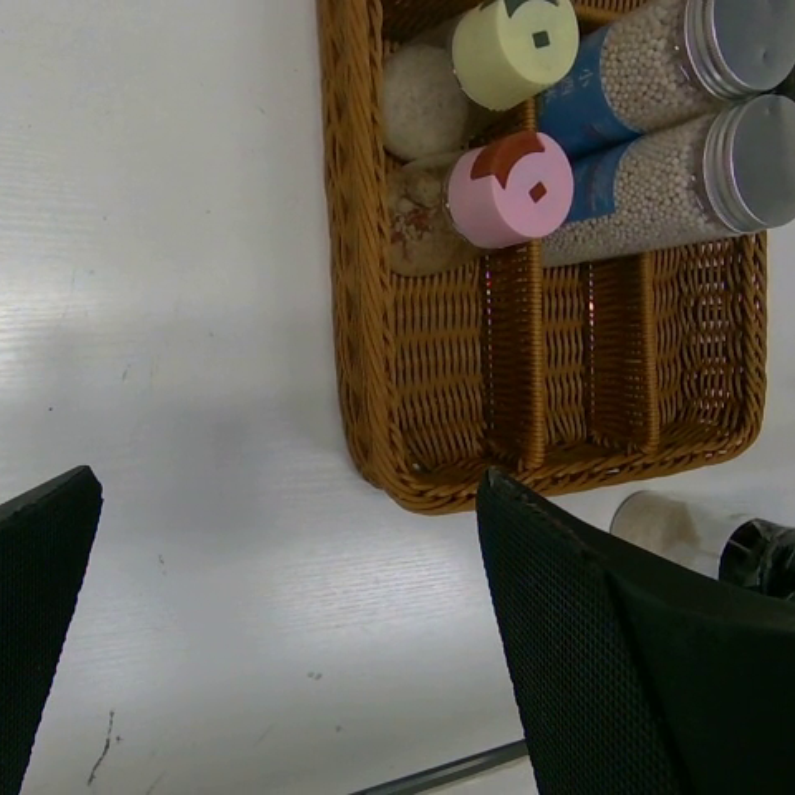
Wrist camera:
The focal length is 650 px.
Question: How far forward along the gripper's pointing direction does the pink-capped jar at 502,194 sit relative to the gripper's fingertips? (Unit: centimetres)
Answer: 16.6

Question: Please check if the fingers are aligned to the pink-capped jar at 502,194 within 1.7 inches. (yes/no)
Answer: No

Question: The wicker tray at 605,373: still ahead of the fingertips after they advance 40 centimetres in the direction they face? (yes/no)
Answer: No

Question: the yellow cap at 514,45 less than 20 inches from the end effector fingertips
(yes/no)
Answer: Yes

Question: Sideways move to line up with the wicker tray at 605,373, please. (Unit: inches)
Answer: 7.8 right

